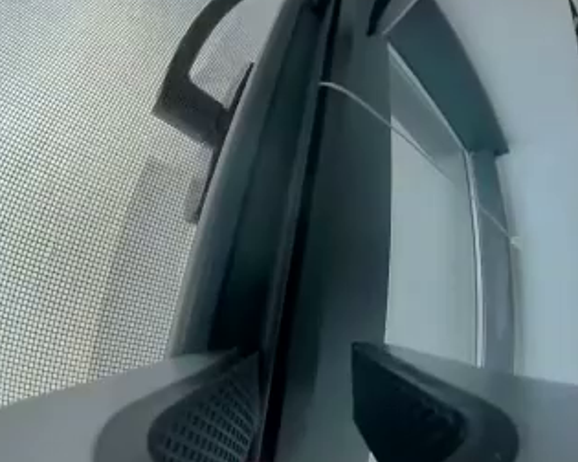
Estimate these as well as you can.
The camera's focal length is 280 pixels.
1. Find the distance between the bar located at column 305, row 211 and the camera.
A: 12 cm
B: 20 cm
A
2. whats closer to the camera pixel column 48, row 290 or pixel column 164, row 242
A: pixel column 48, row 290
B: pixel column 164, row 242
A
3. Measure how far pixel column 92, row 250 and the bar located at column 305, row 211 are from each other.
A: 6 cm
B: 12 cm
B
4. is pixel column 514, row 325 further away than 40 cm from cam
A: No
B: Yes
B
5. Determine the distance from pixel column 164, row 242 to pixel column 57, row 151.
A: 8 cm
B: 15 cm
C: 29 cm
A
6. Report the point-to-point distance between pixel column 430, row 235 and pixel column 454, row 373.
A: 155 cm
B: 27 cm
C: 48 cm
D: 86 cm
C
7. Where along the depth axis is pixel column 92, row 250, counting from the camera?
A: 13 cm
B: 28 cm
A
8. Give the 3D distance separating pixel column 514, row 325 and pixel column 48, row 290.
A: 281 cm
B: 150 cm
C: 81 cm
C
